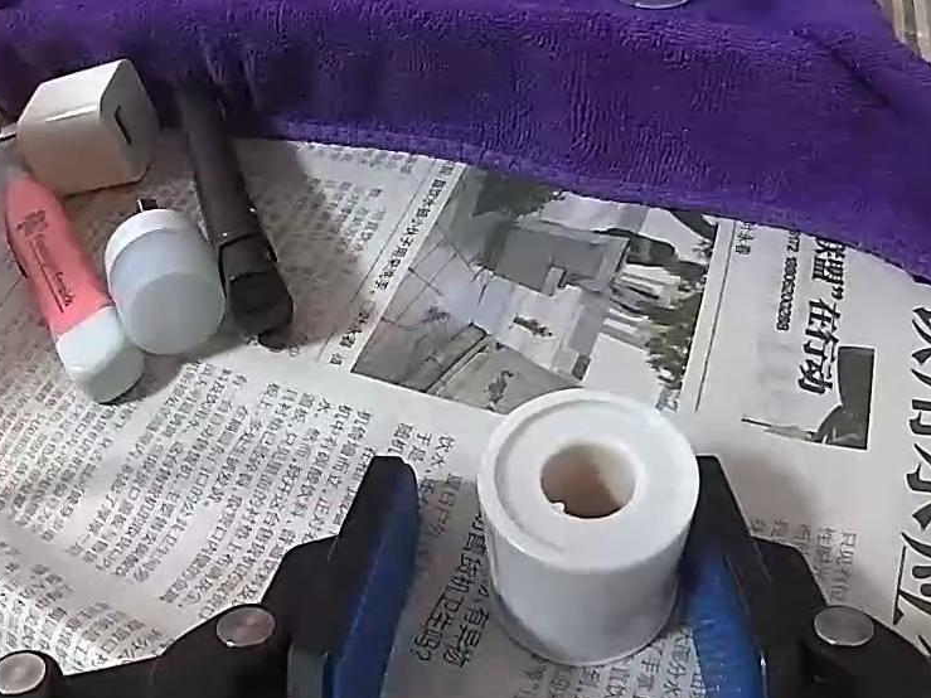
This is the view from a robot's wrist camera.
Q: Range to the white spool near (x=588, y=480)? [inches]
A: around 4.0 in
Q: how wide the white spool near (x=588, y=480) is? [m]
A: around 0.025 m
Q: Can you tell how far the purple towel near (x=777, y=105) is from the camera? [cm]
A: around 14.8 cm
